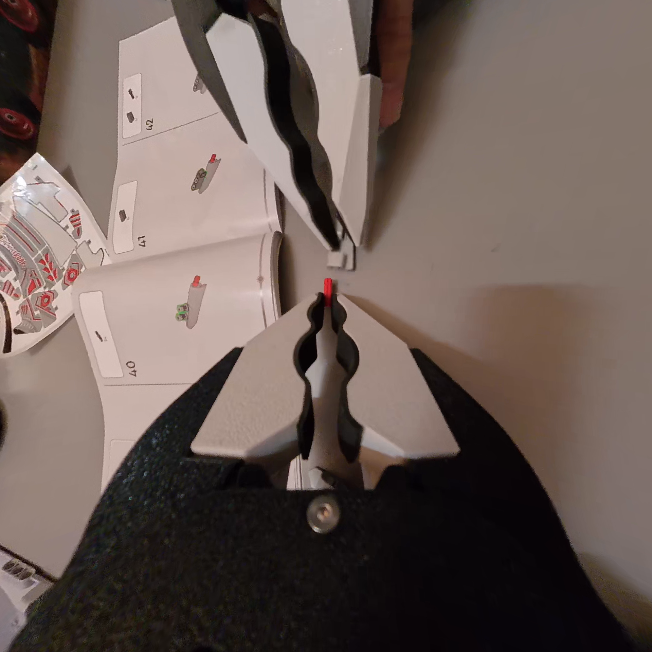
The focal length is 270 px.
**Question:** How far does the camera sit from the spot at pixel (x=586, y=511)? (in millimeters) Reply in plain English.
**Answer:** The spot at pixel (x=586, y=511) lies at roughly 115 millimeters from the camera.

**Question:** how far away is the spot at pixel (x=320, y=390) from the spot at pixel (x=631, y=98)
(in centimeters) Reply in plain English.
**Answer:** The spot at pixel (x=631, y=98) and the spot at pixel (x=320, y=390) are 20.7 centimeters apart.

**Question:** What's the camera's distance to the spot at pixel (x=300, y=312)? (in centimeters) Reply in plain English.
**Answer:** The distance between the lens and the spot at pixel (x=300, y=312) is 11.6 centimeters.

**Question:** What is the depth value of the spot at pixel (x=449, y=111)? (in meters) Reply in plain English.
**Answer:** From the lens, the spot at pixel (x=449, y=111) is about 0.151 meters away.

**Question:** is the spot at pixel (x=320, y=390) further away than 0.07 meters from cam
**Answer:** yes

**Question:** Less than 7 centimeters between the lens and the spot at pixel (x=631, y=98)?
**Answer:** no

